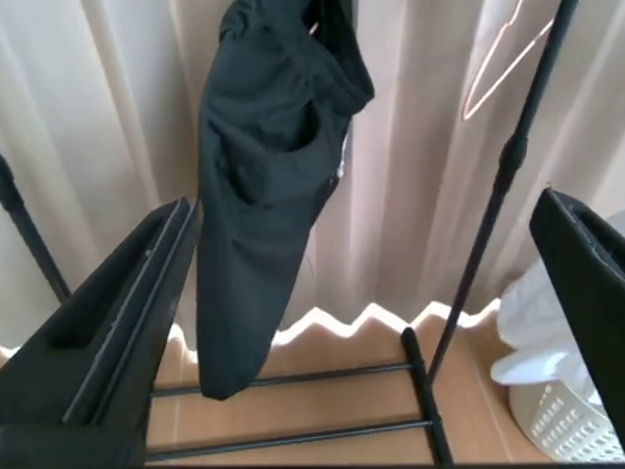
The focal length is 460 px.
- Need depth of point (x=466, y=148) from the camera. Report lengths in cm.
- ~98.5 centimetres
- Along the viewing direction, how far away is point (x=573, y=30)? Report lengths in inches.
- ~31.7 inches
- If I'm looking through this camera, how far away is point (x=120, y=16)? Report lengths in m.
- ~0.711 metres
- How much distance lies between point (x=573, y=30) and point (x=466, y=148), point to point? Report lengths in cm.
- ~29.0 centimetres
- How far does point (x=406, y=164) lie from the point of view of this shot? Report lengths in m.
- ~1.031 metres
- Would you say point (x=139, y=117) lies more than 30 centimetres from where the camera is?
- yes
